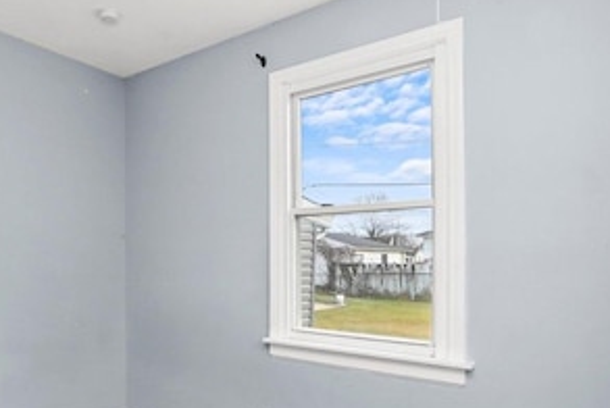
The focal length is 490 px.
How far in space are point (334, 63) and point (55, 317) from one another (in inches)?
92.0

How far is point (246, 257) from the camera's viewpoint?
9.80ft

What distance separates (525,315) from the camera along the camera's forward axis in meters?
2.24

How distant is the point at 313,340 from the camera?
2.72 metres

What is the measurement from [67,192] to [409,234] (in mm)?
2212

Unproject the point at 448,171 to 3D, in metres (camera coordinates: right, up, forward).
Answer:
(0.61, 0.12, 2.45)

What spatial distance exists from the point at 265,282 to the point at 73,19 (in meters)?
1.91

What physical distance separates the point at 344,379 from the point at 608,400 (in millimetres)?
1089

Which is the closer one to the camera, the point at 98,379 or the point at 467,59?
the point at 467,59

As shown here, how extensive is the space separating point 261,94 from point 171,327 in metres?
1.66

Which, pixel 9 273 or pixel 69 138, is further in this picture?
pixel 69 138

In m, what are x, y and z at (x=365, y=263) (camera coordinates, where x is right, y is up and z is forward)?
(0.29, -0.34, 2.75)

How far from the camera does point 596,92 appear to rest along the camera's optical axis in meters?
2.24

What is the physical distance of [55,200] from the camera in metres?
3.04

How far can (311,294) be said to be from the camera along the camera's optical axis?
113 inches

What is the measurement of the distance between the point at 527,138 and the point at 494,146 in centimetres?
12

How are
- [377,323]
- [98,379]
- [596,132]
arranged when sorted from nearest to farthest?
[596,132] < [377,323] < [98,379]

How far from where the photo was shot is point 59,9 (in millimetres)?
2656

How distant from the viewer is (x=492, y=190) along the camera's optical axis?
237 centimetres

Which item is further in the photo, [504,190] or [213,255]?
[213,255]

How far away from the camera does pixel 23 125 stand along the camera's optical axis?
2.88 meters

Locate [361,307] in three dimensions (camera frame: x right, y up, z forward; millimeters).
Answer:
(272, -586, 2739)

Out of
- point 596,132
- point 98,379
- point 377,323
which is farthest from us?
point 98,379
